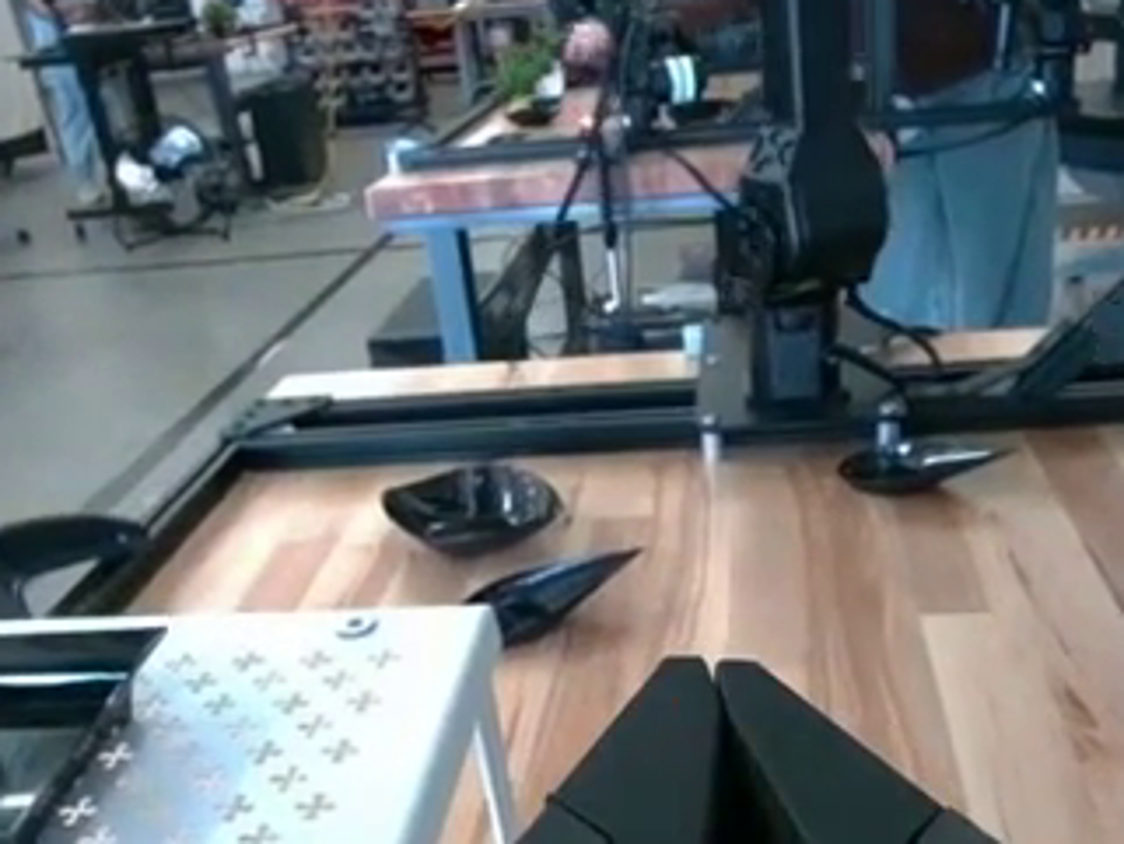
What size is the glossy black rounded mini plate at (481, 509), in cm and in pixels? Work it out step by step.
Real size ≈ 8.8 cm
Edges: (402, 528), (552, 491)
Size in the image = √((552 - 402)² + (528 - 491)²) = 154 px
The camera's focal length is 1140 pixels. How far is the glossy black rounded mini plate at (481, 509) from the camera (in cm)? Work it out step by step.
Depth = focal length × real size / size in the image = 1140 × 8.8 / 154 = 65.1 cm
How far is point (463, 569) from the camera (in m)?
0.625
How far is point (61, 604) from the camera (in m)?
0.607
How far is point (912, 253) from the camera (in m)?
1.997
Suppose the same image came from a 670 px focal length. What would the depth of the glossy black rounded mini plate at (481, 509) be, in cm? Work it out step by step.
Depth = focal length × real size / size in the image = 670 × 8.8 / 154 = 38.3 cm
